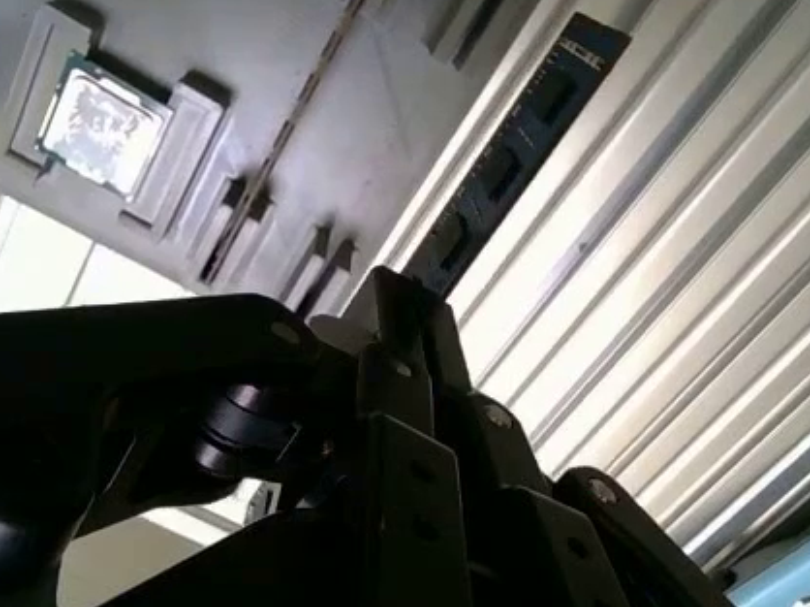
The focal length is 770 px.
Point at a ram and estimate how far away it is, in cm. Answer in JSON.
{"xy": [522, 140], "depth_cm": 14.0}
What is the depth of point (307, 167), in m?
0.27
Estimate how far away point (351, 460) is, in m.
0.10
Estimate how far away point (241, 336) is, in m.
0.10
